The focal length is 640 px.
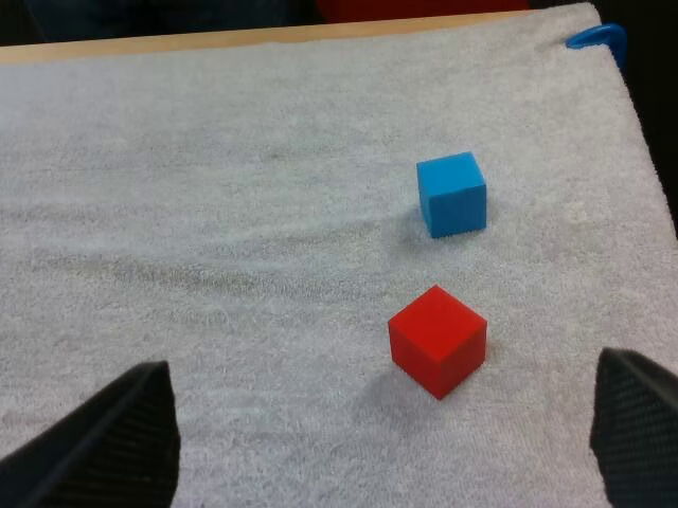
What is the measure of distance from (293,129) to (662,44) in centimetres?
59.7

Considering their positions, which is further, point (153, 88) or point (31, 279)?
point (153, 88)

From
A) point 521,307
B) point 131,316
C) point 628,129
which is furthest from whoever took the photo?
point 628,129

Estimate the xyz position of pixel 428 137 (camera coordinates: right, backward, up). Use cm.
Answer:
(6.9, -54.3, 10.7)

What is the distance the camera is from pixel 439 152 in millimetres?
526

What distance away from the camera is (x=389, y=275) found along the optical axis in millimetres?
438

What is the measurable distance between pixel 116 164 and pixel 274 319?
0.804 ft

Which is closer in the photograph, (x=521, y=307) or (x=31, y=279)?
(x=521, y=307)

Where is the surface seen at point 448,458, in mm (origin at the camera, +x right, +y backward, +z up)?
(54, -343, -103)

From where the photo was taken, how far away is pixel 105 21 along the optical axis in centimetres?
76.6

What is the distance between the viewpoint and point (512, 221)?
0.461 meters

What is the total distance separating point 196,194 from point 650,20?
68.3 centimetres

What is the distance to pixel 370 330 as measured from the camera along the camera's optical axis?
407mm

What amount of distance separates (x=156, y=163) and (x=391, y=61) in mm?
248

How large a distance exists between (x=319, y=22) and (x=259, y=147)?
1.325 ft

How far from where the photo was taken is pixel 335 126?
57.1 centimetres

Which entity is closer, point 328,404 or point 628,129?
point 328,404

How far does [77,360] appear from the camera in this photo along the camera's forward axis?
41.9 centimetres

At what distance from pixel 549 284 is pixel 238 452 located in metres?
0.219

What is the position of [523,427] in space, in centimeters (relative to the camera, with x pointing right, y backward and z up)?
(9.6, -35.0, -8.8)

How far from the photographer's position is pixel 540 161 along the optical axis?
0.504 meters

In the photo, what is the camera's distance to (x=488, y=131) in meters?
0.538

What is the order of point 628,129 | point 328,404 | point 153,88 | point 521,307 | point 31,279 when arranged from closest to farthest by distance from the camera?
1. point 328,404
2. point 521,307
3. point 31,279
4. point 628,129
5. point 153,88
